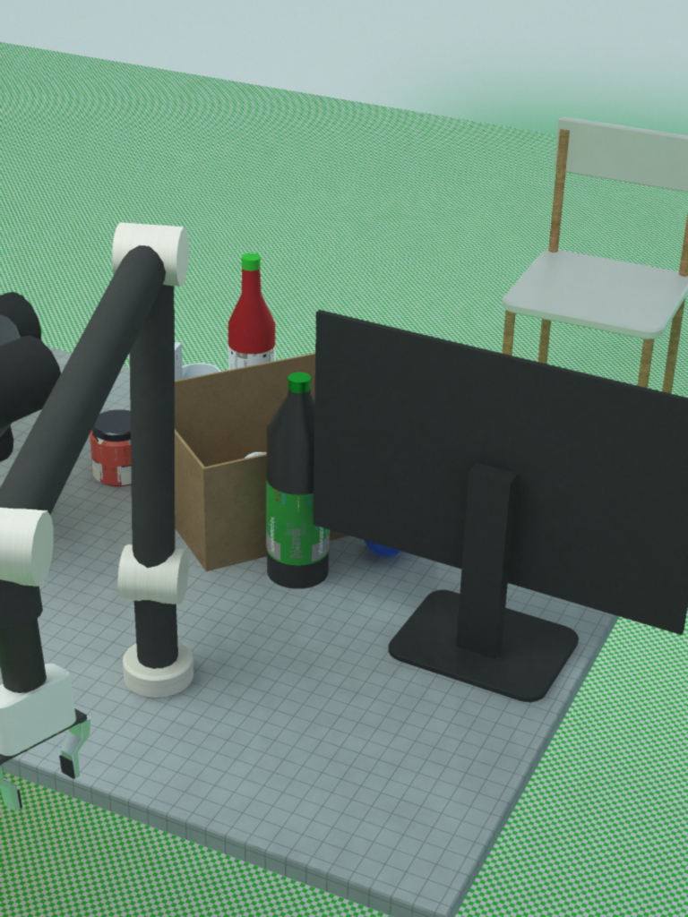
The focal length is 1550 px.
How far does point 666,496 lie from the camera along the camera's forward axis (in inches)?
72.13

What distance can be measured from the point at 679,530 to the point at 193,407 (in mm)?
839

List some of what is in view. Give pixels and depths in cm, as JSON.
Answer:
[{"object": "jar", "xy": [112, 448], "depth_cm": 235.8}, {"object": "monitor", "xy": [501, 492], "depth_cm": 190.7}]

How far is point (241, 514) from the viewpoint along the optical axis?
7.171 ft

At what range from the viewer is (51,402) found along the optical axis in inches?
59.75

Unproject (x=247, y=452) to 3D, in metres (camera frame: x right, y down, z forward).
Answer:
(-0.153, -0.009, 2.461)

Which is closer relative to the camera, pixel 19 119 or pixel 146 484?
pixel 146 484

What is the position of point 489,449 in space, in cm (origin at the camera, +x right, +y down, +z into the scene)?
(18.0, -1.1, 191.9)

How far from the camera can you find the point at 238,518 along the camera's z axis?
218.7 centimetres

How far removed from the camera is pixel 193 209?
5922mm

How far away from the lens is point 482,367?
1.87 m

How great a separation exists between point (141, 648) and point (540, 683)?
510mm

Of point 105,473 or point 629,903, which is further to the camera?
point 629,903

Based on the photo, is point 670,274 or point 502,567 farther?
point 670,274

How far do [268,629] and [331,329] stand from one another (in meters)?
0.43

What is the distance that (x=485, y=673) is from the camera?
2.00 metres

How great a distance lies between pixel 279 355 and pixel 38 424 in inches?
133.72

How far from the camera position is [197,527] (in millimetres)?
2200
